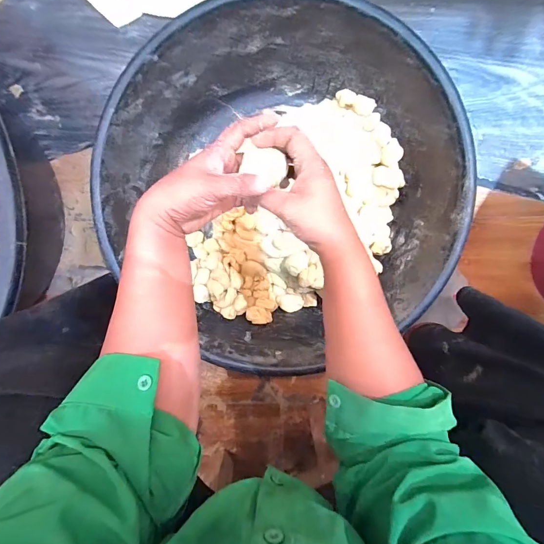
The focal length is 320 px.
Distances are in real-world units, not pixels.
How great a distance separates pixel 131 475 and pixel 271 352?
0.32 meters

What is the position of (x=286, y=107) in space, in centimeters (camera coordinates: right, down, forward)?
(2.7, -30.6, 58.7)

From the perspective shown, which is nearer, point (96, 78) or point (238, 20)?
point (238, 20)

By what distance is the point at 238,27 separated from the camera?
469mm

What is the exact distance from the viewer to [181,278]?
1.017 ft

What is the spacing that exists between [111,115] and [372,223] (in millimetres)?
453

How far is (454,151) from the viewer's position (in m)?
0.47

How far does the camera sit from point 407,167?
1.845 feet

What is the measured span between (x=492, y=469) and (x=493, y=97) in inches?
24.72

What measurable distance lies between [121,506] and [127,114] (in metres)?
0.49

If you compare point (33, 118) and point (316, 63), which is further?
point (33, 118)

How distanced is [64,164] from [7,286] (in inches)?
12.97

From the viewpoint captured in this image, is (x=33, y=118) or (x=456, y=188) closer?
(x=456, y=188)

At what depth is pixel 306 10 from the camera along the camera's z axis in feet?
1.48

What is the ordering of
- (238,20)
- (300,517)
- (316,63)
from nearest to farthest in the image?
(300,517) < (238,20) < (316,63)

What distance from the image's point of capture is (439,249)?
0.49 m

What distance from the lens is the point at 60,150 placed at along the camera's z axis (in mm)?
612

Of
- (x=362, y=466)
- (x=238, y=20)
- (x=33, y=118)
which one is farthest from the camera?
(x=33, y=118)

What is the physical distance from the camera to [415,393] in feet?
0.96

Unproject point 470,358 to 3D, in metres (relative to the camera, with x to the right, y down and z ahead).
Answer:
(0.258, 0.112, 0.425)

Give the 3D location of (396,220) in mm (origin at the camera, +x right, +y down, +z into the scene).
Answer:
(230, -95, 596)

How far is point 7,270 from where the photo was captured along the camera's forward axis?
0.39m

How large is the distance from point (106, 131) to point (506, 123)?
706 millimetres
